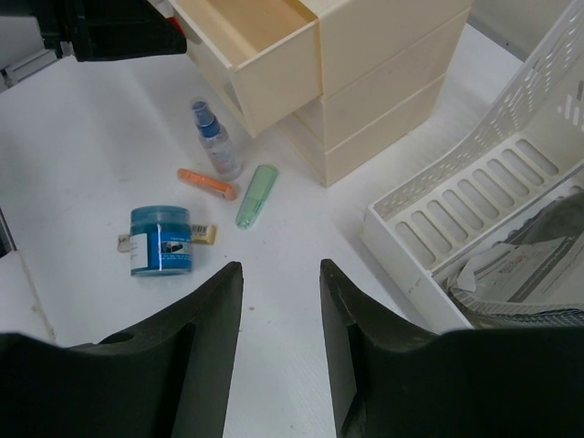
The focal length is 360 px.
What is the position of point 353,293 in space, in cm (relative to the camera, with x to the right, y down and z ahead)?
(1.7, 2.1, 10.5)

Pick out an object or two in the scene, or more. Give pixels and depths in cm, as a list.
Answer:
- small yellow eraser (203, 234): 42.8 cm
- small spray bottle (216, 141): 39.1 cm
- orange marker (206, 182): 44.3 cm

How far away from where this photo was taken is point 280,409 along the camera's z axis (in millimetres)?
360

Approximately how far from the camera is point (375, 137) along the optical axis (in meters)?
0.416

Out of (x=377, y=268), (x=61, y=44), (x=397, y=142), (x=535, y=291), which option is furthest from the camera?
(x=397, y=142)

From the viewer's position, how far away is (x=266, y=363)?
14.87 inches

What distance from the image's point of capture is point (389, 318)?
8.5cm

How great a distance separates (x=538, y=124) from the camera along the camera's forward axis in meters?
0.424

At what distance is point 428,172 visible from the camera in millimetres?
360

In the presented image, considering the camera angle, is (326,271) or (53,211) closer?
(326,271)

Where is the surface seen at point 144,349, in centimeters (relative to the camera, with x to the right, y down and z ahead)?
(-2.6, 2.2, 6.1)

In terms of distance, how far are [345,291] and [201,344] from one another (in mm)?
44

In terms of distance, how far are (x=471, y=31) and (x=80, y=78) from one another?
1.976 feet

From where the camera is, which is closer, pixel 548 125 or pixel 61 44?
pixel 61 44

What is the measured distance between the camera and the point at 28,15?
9.13 inches

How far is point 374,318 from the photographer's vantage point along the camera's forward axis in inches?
3.37

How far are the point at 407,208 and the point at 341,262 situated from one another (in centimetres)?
10.1

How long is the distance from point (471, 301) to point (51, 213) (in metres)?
0.517
